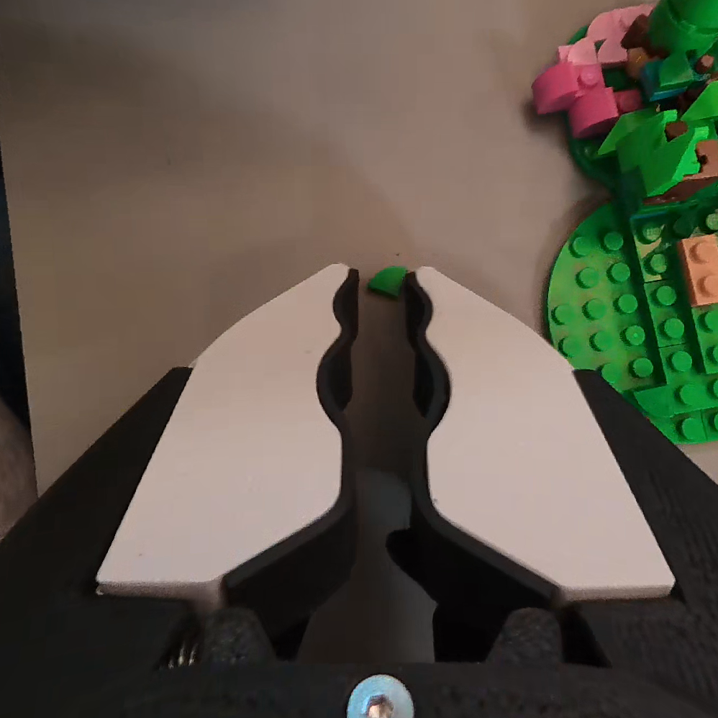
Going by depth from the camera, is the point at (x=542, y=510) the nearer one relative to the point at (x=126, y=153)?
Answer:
Yes.
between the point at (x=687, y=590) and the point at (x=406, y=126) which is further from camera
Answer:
The point at (x=406, y=126).
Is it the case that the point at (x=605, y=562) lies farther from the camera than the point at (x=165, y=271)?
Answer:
No.
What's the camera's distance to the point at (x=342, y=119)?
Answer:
5.9 in.
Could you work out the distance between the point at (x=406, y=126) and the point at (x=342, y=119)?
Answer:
0.7 in.
